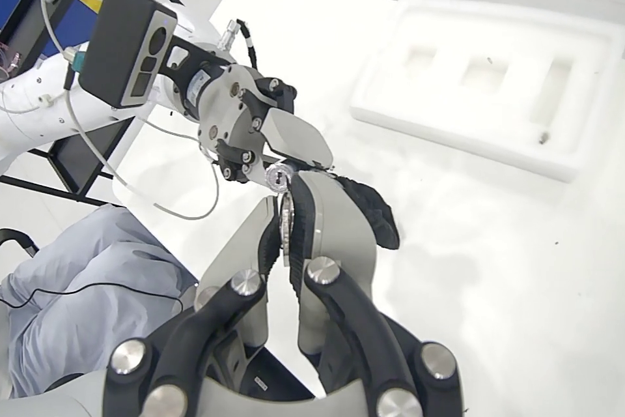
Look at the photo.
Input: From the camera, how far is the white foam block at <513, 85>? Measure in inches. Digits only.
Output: 15.6
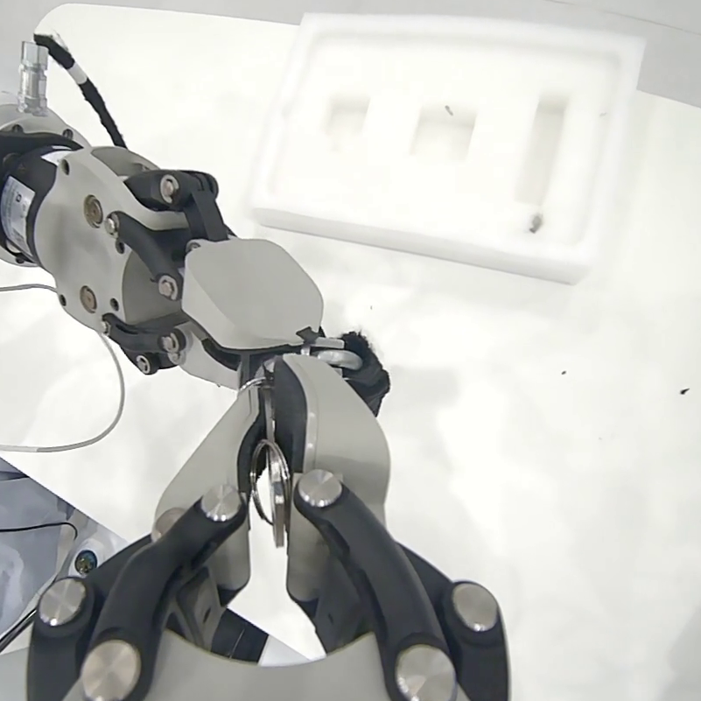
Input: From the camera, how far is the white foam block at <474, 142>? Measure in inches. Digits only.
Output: 14.0
